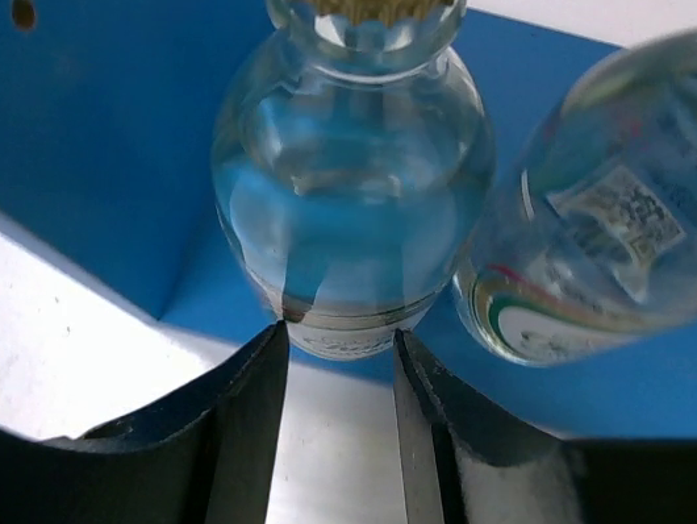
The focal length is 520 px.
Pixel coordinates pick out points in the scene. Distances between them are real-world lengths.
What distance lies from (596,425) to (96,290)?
198 mm

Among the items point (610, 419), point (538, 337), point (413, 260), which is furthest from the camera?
point (610, 419)

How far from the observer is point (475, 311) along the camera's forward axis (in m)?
0.182

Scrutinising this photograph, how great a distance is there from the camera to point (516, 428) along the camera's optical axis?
7.7 centimetres

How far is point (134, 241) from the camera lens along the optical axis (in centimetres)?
17.1

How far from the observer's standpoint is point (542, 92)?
0.859 ft

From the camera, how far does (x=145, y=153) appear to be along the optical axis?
164mm

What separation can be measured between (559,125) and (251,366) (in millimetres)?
88

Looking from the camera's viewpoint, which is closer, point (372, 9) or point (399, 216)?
point (372, 9)

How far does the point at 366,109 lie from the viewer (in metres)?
0.096

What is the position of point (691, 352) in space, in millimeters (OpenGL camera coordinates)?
(150, -39, -219)

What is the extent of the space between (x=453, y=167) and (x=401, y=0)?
46 millimetres

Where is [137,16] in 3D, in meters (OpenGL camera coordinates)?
(-0.056, 0.065, -0.139)

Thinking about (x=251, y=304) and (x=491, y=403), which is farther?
(x=251, y=304)

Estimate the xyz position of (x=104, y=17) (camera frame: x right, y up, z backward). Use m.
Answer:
(-0.059, 0.059, -0.126)

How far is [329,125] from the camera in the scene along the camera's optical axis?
3.90 inches

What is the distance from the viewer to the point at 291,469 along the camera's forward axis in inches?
8.09

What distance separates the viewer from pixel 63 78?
117mm

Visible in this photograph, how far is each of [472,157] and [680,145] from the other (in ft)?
0.132

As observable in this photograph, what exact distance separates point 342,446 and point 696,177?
6.35 inches

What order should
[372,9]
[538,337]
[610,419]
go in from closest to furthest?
1. [372,9]
2. [538,337]
3. [610,419]

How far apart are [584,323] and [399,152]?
0.074m

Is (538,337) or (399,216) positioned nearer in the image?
(399,216)
